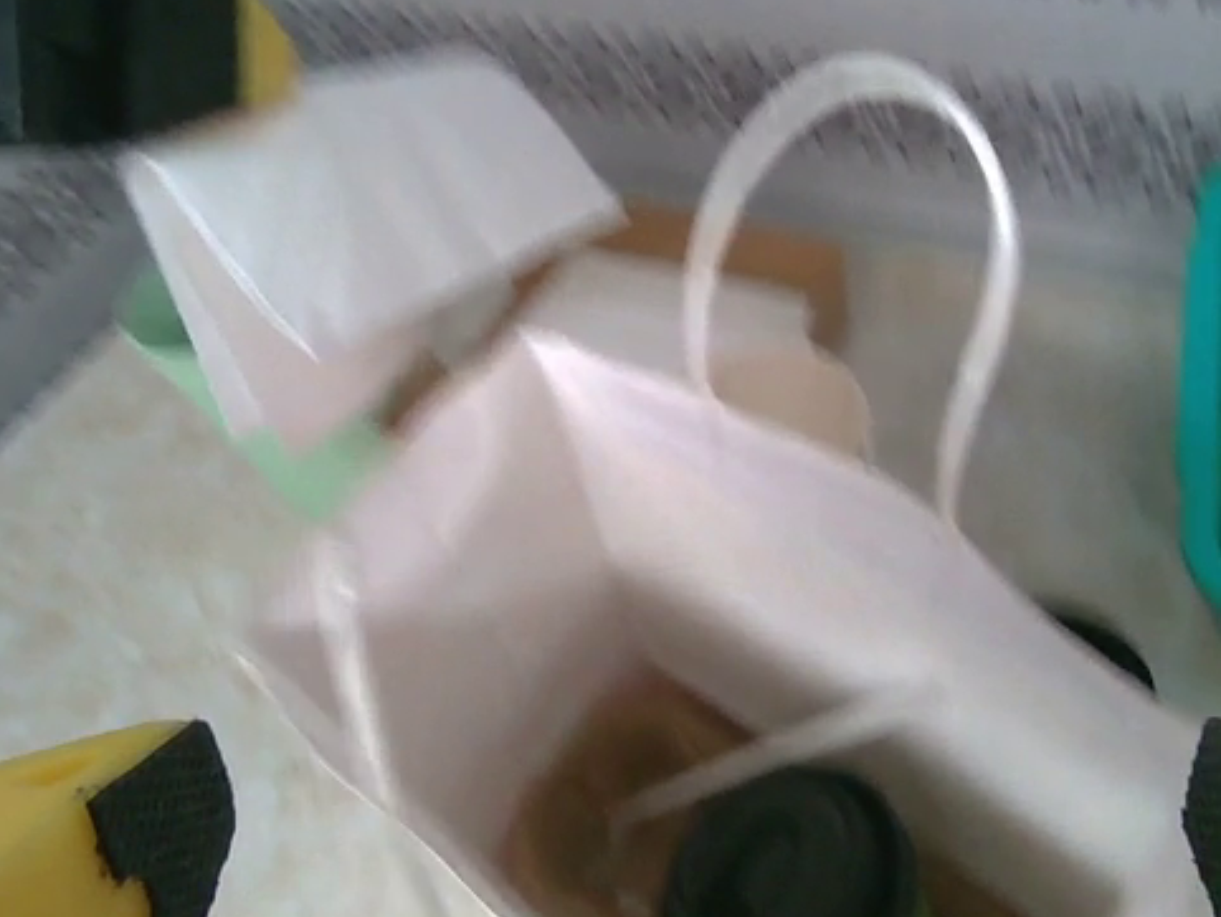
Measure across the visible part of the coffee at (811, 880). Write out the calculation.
True span ≈ 7.9 cm
Endpoints: (667, 880), (915, 880)
Span in the image = 915 - 667 = 248 px
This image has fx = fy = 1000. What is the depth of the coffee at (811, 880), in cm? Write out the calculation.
Distance from the camera = focal length × true span / span in the image = 1000 × 7.9 / 248 = 31.9 cm
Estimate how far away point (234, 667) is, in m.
0.548
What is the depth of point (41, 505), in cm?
64.8
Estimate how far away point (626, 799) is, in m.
0.434
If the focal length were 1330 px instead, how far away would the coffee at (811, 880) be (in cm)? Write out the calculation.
Distance from the camera = focal length × true span / span in the image = 1330 × 7.9 / 248 = 42.4 cm
